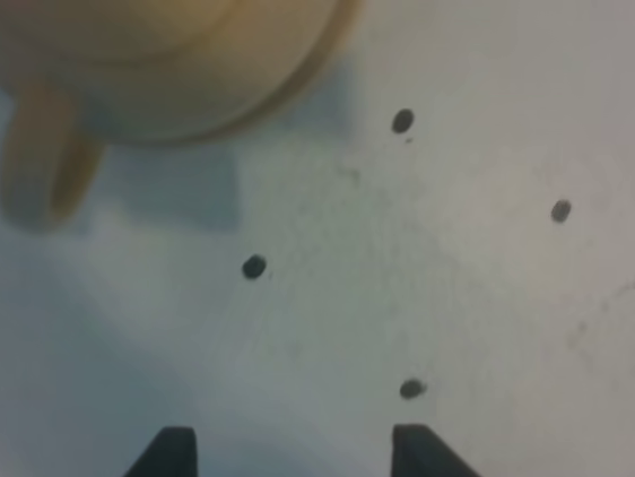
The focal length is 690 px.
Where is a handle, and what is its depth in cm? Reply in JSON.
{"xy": [51, 161], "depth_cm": 13.4}
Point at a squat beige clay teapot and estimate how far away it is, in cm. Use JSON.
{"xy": [96, 70], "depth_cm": 12.9}
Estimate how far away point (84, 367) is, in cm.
22.1
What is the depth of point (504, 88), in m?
0.19
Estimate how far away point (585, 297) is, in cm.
21.3
